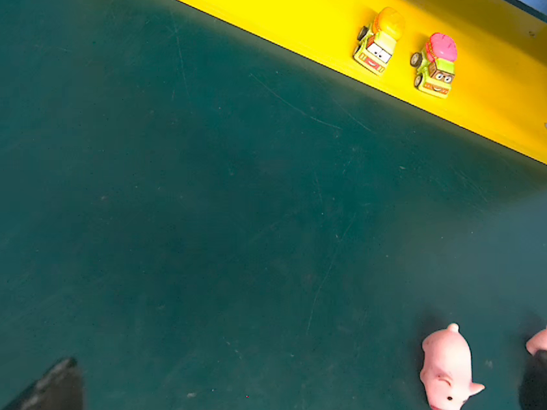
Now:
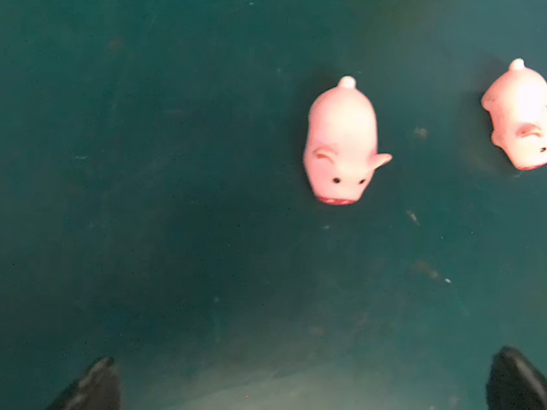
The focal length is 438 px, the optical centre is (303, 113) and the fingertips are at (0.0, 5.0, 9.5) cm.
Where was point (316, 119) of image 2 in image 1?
[435, 350]
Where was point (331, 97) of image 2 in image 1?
[445, 337]
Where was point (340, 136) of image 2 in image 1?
[453, 366]
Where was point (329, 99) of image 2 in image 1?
[444, 338]
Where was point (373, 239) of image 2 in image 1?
out of view
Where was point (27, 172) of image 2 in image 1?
[261, 361]
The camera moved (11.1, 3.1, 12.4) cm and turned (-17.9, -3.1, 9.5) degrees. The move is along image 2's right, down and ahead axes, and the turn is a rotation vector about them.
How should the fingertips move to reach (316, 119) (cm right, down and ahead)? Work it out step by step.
Match in image 1: (435, 350)
Lens distortion: small
With the camera's turn undone = (435, 350) rotated by (17.9, 3.1, -9.5) degrees = (470, 174)
Shift in x = 470 - 316 = 154 px
Pixels from centre = 470 - 303 = 167 px
Depth = (focal length * move right - pixels from centre * move ahead) / shift = (438 * 11.1 - 167 * 12.4) / 154 = (4861.8 - 2070.8) / 154 = 2791 / 154 = 18.1 cm
Right of the camera = (x - centre x) * depth / focal length = (316 - 303) * 18.1 / 438 = 0.5 cm
Down from the camera = (y - centre y) * depth / focal length = (119 - 113) * 18.1 / 438 = 0.2 cm
Offset = (right, down, depth) - fingertips = (0.5, 0.2, 18.1) - (0.0, 5.0, 9.5) = (0.5, -4.8, 8.6) cm
Between the fingers? no
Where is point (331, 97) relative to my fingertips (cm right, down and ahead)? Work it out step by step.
Match in image 1: (445, 337)
Lens distortion: small
With the camera's turn undone = (445, 337) rotated by (17.9, 3.1, -9.5) degrees = (479, 162)
Shift in x = 479 - 331 = 148 px
Pixels from centre = 479 - 303 = 176 px
Depth = (focal length * move right - pixels from centre * move ahead) / shift = (438 * 11.1 - 176 * 12.4) / 148 = (4861.8 - 2182.4) / 148 = 2679.4 / 148 = 18.1 cm
Right of the camera = (x - centre x) * depth / focal length = (331 - 303) * 18.1 / 438 = 1.2 cm
Down from the camera = (y - centre y) * depth / focal length = (97 - 113) * 18.1 / 438 = -0.7 cm
Offset = (right, down, depth) - fingertips = (1.2, -0.7, 18.1) - (0.0, 5.0, 9.5) = (1.2, -5.7, 8.6) cm
Between the fingers? no
